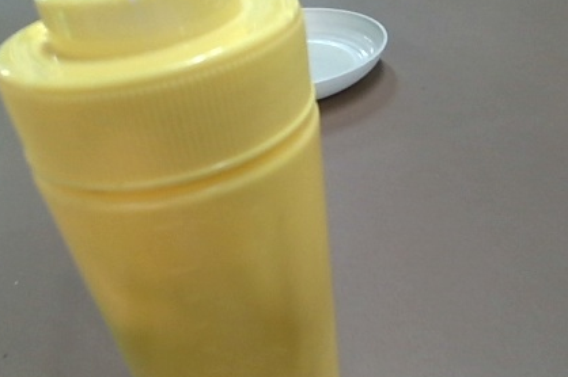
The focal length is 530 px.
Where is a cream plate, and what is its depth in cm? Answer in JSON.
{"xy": [344, 40], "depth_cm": 50.3}
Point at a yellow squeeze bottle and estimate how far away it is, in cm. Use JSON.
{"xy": [158, 91], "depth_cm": 8.1}
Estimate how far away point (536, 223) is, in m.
0.28
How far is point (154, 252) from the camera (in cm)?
9.8
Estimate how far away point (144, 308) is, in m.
0.11
